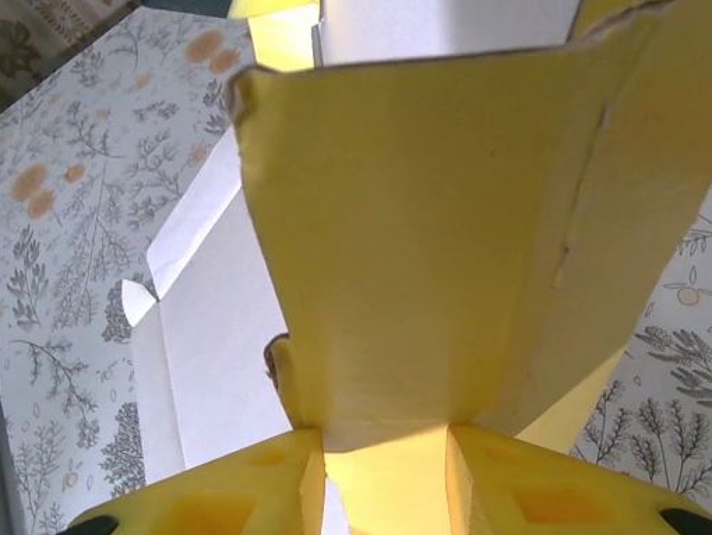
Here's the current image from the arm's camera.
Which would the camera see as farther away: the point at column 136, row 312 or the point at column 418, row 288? Between the point at column 136, row 312 and the point at column 418, row 288, the object deeper in the scene is the point at column 136, row 312.
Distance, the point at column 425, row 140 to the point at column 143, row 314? The vector from the point at column 425, row 140 to the point at column 143, row 314 has a length of 34.6 cm.
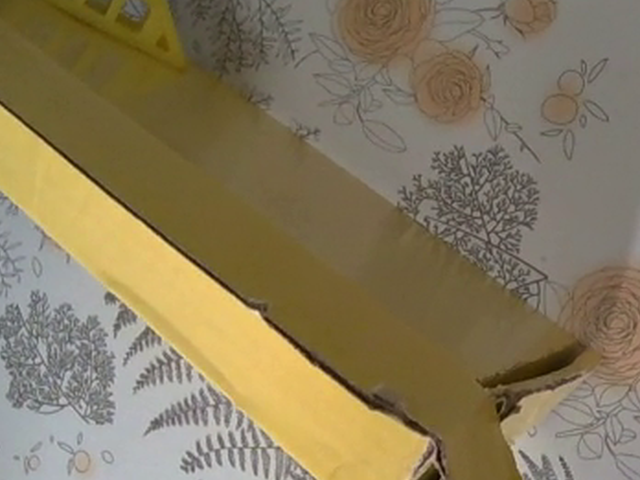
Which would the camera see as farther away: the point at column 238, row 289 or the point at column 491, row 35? Between the point at column 238, row 289 and the point at column 491, row 35, the object deeper in the scene is the point at column 491, row 35.
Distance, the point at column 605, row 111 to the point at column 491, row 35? The vector from the point at column 605, row 111 to the point at column 491, row 35 has a length of 5.1 cm.
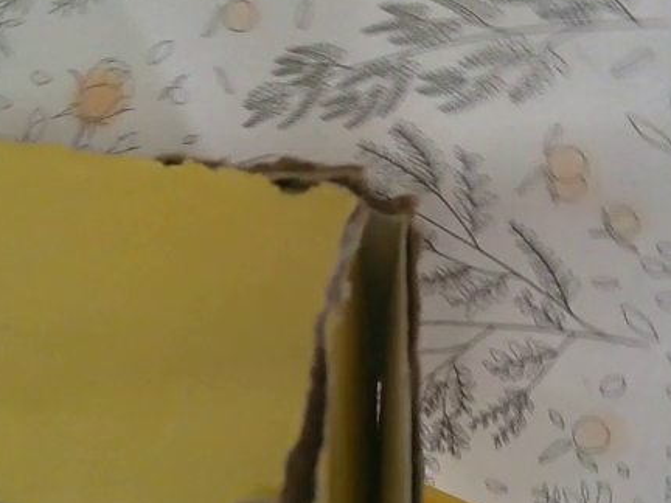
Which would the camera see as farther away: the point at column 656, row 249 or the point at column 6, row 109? Between the point at column 656, row 249 and the point at column 6, row 109, the object deeper in the scene is the point at column 6, row 109.
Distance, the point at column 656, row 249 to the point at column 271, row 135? The vector from the point at column 656, row 249 to the point at column 271, row 135 has a length of 10.6 cm.
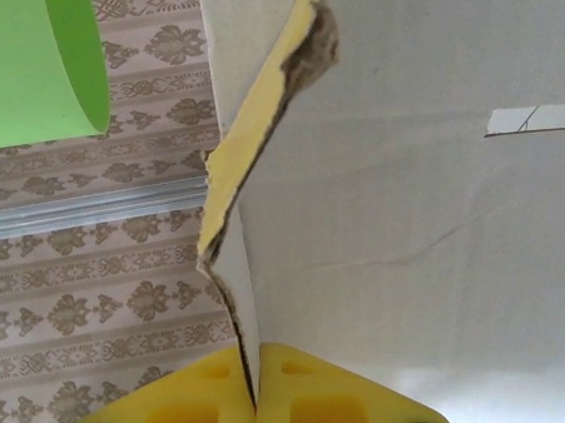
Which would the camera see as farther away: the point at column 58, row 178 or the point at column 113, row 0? Between the point at column 58, row 178 and the point at column 113, row 0, the object deeper in the scene is the point at column 58, row 178.
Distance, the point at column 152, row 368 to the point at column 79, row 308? The vector from the point at column 152, row 368 to the point at column 79, row 308 has a length of 16.3 cm.
